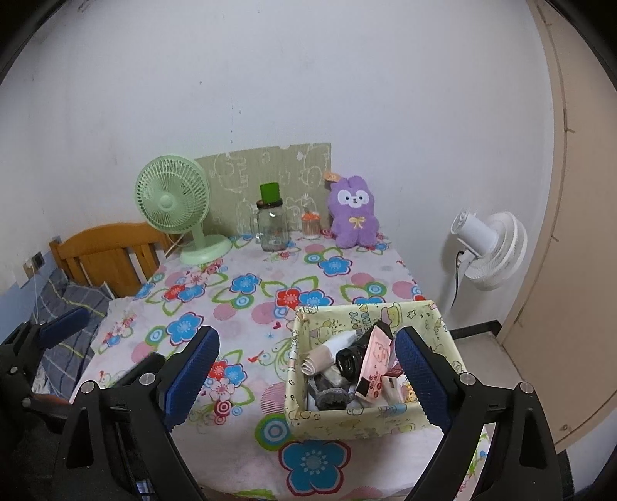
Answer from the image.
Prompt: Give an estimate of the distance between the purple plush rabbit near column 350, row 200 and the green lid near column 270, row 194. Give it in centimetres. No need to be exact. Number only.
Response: 22

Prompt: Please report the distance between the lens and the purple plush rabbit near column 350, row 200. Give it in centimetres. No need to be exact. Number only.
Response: 64

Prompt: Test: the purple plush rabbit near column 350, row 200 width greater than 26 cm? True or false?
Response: false

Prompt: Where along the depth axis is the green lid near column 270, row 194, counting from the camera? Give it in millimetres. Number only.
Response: 598

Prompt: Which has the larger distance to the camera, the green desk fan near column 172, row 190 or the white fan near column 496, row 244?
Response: white fan

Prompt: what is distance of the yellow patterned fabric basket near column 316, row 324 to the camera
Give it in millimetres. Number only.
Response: 320

